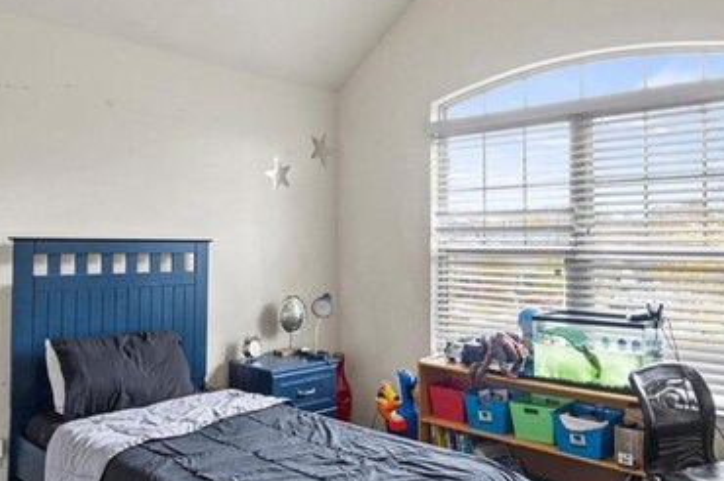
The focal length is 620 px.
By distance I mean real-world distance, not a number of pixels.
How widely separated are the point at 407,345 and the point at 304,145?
5.11 ft

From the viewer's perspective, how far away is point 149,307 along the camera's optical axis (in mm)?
3403

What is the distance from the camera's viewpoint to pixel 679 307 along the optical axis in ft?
10.3

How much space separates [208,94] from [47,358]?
1.83 meters

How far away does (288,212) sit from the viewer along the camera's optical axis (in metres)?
4.26

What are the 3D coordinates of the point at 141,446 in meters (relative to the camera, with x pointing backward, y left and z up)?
(-2.36, 0.87, -0.81)

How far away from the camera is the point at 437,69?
3.98 meters

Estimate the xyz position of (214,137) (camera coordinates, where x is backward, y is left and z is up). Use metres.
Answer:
(-3.85, 0.93, 0.64)

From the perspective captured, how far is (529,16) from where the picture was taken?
3576mm

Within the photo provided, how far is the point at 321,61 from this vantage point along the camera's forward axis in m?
4.24

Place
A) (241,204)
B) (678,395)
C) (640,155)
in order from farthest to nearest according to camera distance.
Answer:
1. (241,204)
2. (640,155)
3. (678,395)

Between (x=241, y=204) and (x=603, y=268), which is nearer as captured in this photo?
(x=603, y=268)

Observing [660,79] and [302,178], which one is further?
[302,178]

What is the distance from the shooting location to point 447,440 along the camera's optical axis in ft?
11.7

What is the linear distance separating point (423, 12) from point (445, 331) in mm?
2058

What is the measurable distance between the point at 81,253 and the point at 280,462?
163cm

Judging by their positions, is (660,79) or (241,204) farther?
(241,204)

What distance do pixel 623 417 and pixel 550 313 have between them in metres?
0.61

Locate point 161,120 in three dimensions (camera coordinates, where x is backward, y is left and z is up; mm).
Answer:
(-3581, 1174, 699)

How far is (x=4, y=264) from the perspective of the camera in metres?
2.93

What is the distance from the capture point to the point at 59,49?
10.3 ft

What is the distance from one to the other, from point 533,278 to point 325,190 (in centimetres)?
163

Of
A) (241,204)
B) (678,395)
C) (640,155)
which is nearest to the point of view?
(678,395)
